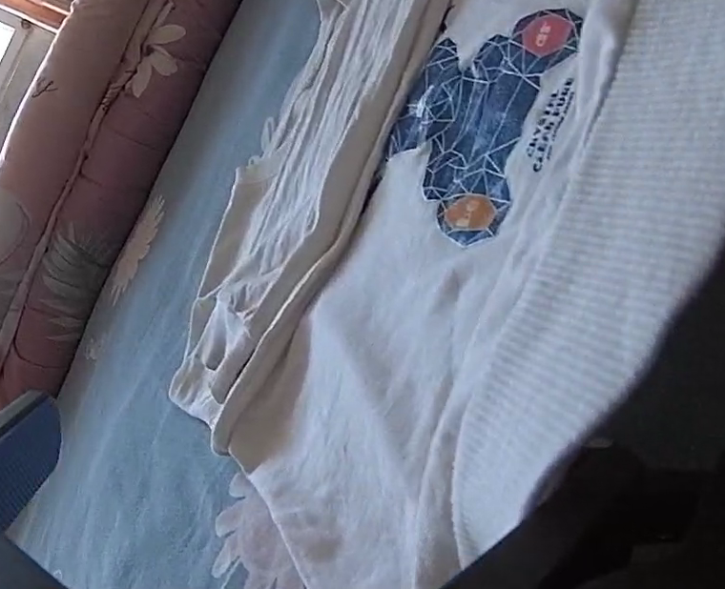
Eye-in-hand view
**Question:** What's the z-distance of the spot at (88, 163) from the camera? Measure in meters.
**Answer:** Approximately 0.960 m.

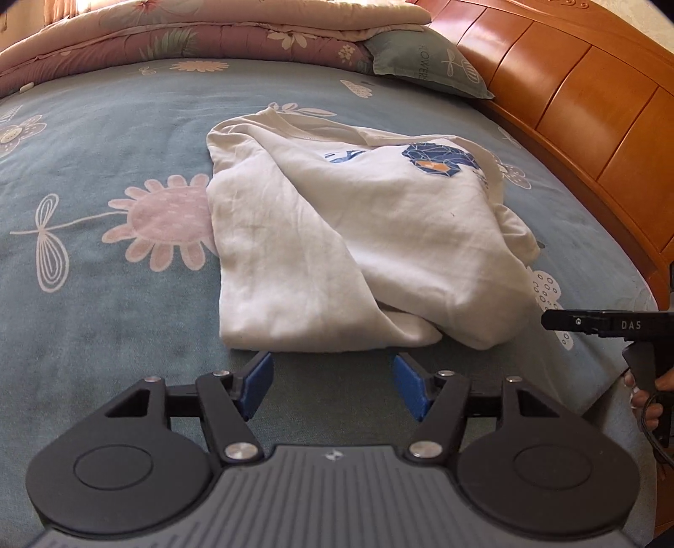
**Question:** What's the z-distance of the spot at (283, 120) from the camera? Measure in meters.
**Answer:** Approximately 0.390 m.

